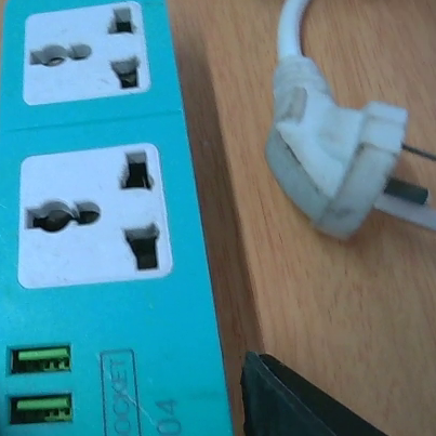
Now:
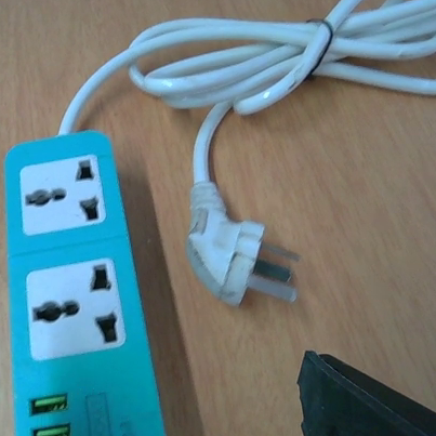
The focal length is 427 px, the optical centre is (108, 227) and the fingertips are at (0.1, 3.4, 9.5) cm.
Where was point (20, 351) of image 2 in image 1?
[1, 272]
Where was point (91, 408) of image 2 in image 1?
[108, 372]
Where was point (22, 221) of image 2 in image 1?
[22, 85]
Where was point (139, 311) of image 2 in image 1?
[196, 226]
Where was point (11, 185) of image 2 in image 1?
[11, 38]
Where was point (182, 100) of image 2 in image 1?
out of view
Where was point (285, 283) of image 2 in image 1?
[423, 207]
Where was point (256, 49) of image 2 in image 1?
out of view
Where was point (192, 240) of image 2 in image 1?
[281, 131]
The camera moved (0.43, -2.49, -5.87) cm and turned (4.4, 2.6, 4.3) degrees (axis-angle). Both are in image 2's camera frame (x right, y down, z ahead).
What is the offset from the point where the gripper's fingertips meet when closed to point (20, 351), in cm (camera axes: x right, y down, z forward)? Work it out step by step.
In image 1: (1, 272)
Lens distortion: small
Corrected for the turn = (1, 272) rotated by (-4.4, -2.6, -4.3) degrees = (-16, 315)
Shift in x = -16 - 20 = -36 px
Pixels from centre = -16 - 108 = -124 px
Depth = (focal length · move right - pixels from centre · move ahead) / shift = (427 · 0.43 - (-124) · (-5.87)) / (-36) = (183.61 - 727.88) / (-36) = -544.27 / (-36) = 15.1 cm
Right of the camera = (x - centre x) · depth / focal length = (20 - 108) · 15.1 / 427 = -3.1 cm
Down from the camera = (y - centre y) · depth / focal length = (351 - 227) · 15.1 / 427 = 4.4 cm
Offset = (right, down, depth) - fingertips = (-3.1, 4.4, 15.1) - (0.1, 3.4, 9.5) = (-3.2, 1.0, 5.6) cm
Between the fingers? no
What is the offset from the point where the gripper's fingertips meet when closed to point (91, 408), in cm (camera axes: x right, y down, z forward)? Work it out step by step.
In image 1: (108, 372)
Lens distortion: small
Corrected for the turn = (108, 372) rotated by (-4.4, -2.6, -4.3) degrees = (101, 410)
Shift in x = 101 - 91 = 10 px
Pixels from centre = 101 - 108 = -7 px
Depth = (focal length · move right - pixels from centre · move ahead) / shift = (427 · 0.43 - (-7) · (-5.87)) / 10 = (183.61 - 41.09) / 10 = 142.52 / 10 = 14.3 cm
Right of the camera = (x - centre x) · depth / focal length = (91 - 108) · 14.3 / 427 = -0.6 cm
Down from the camera = (y - centre y) · depth / focal length = (408 - 227) · 14.3 / 427 = 6.1 cm
Offset = (right, down, depth) - fingertips = (-0.6, 6.1, 14.3) - (0.1, 3.4, 9.5) = (-0.7, 2.7, 4.8) cm
Between the fingers? no
